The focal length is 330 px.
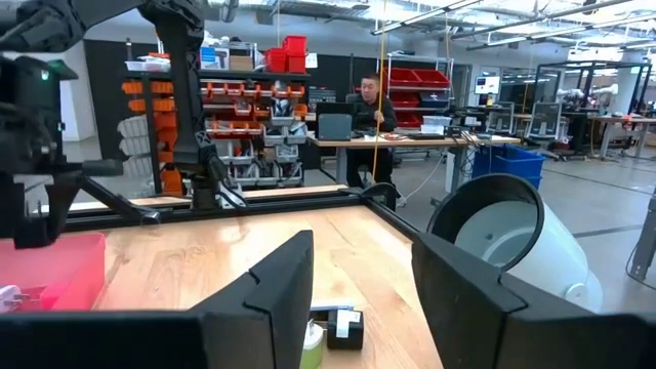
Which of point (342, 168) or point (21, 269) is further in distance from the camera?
point (342, 168)

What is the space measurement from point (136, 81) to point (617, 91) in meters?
6.361

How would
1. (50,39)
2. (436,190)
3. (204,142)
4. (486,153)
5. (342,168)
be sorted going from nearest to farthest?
(50,39), (204,142), (342,168), (486,153), (436,190)

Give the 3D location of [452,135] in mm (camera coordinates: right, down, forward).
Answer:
(1013, -419, 2725)

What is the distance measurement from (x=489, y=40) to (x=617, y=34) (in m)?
1.900

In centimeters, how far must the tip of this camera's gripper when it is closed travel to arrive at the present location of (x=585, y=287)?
26.5

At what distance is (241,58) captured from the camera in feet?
7.443

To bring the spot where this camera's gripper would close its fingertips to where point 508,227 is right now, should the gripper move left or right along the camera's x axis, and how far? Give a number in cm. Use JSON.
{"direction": "right", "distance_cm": 18.0}

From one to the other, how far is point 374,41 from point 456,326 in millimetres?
5376

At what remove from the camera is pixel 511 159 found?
297.0cm

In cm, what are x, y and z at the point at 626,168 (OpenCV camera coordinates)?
(442.0, -26.9, 487.7)

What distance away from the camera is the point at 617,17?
4.687m

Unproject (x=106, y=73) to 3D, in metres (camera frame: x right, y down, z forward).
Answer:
(-2.348, -1.191, 3.445)

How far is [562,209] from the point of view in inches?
125.58

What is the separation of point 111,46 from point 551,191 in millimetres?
5067

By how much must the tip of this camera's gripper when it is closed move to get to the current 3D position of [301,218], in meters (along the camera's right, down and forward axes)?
(-0.069, 0.050, 0.596)

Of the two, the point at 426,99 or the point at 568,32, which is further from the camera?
the point at 568,32

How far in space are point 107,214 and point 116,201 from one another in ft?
0.177

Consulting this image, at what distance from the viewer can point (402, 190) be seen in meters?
3.575

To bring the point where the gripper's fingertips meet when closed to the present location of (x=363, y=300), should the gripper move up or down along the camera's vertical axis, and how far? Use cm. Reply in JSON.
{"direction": "down", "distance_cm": 13.1}

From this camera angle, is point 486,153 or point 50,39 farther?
point 486,153

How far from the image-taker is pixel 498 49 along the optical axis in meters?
5.152

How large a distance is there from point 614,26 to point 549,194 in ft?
10.607

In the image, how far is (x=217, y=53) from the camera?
227.1 centimetres

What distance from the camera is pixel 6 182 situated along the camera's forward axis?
36.8 cm

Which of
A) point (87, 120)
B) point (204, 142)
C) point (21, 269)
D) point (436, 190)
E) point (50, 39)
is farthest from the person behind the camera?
point (87, 120)

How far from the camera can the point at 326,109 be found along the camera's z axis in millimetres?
2269
